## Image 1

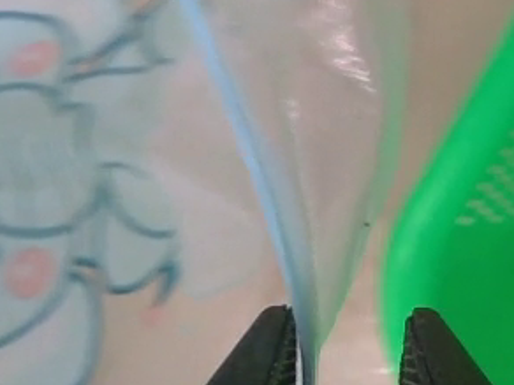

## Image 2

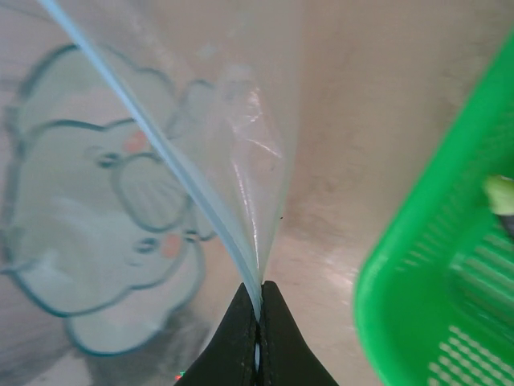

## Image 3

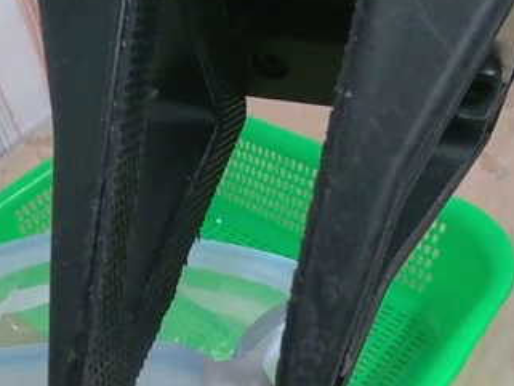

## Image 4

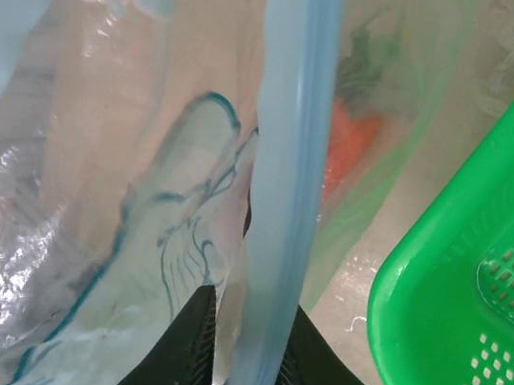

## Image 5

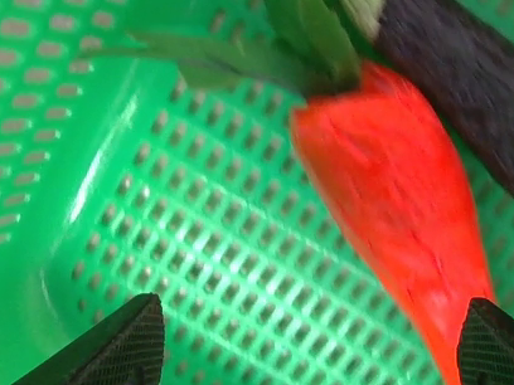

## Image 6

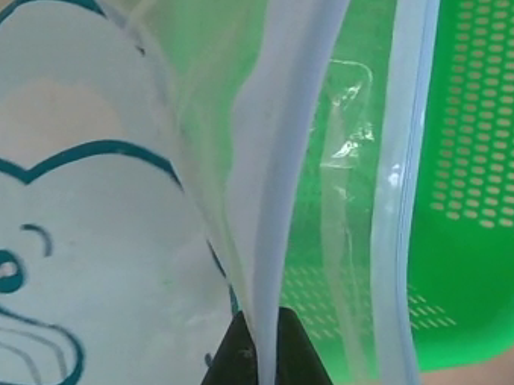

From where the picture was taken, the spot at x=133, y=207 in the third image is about 3 inches away.
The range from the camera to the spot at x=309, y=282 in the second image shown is 14 inches.
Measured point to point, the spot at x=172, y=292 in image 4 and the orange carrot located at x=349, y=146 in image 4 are 9 inches apart.
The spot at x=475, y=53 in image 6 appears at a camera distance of 15 inches.
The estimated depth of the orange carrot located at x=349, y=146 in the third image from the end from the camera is 11 inches.
